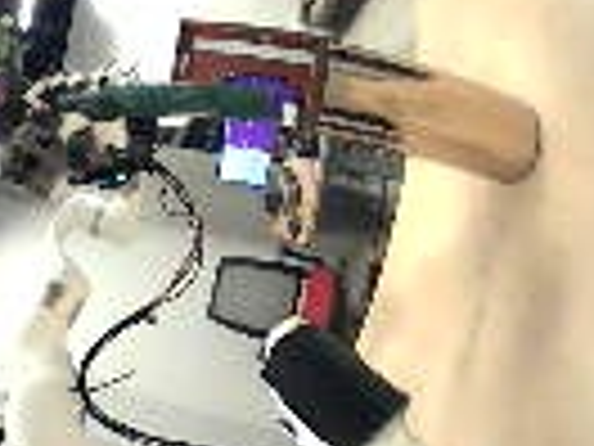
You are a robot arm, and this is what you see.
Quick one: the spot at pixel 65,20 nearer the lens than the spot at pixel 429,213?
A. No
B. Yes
A
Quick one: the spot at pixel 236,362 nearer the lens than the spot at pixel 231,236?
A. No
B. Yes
B
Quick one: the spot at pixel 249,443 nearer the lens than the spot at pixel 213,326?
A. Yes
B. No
A
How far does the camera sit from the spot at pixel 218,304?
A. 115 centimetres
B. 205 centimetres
B
